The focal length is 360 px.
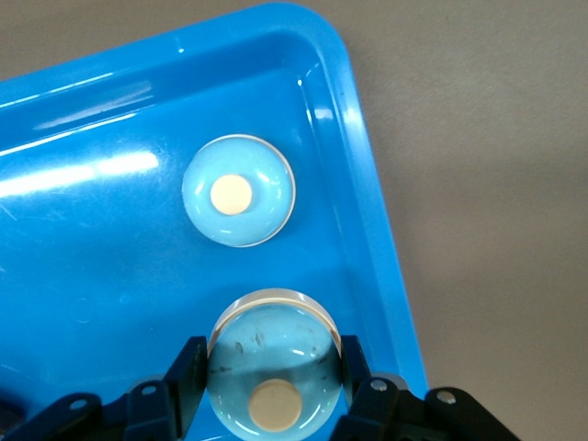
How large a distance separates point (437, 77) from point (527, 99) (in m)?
0.06

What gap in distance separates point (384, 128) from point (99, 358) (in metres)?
0.23

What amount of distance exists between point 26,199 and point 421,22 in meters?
0.26

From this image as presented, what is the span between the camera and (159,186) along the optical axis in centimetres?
21.3

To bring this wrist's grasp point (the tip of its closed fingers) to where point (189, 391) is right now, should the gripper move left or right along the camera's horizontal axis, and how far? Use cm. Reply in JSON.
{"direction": "left", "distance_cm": 2.8}

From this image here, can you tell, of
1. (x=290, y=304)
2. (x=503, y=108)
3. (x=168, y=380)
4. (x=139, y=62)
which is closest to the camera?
(x=168, y=380)

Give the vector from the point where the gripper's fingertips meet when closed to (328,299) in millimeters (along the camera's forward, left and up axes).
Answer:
(56, -31, 12)

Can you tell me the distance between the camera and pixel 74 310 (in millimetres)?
224

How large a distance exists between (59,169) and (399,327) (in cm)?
21.9

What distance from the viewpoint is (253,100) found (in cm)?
20.5

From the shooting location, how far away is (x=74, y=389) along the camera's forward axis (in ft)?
0.76

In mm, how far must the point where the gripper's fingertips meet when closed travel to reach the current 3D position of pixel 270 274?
62

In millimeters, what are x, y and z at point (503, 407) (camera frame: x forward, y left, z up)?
(233, -138, -123)

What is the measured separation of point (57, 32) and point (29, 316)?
0.575 ft

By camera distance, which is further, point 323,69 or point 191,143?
point 191,143

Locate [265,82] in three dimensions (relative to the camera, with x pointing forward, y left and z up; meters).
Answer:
(0.203, 0.018, 0.080)

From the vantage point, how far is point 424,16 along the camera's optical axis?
0.661 ft

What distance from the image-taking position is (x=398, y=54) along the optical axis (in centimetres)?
20.4

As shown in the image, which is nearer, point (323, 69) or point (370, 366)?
point (323, 69)

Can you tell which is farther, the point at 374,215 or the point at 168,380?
the point at 374,215

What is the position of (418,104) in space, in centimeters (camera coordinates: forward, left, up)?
(20.8, -7.2, 6.9)

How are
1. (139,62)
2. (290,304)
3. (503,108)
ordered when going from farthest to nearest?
(503,108)
(139,62)
(290,304)

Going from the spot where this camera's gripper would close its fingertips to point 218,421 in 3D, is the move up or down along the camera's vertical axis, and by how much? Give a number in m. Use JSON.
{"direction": "down", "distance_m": 0.072}

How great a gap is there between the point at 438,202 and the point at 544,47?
0.347 ft

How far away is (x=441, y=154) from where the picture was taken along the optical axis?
211mm

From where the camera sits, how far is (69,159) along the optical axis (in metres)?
0.21

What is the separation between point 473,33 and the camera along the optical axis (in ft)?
0.66
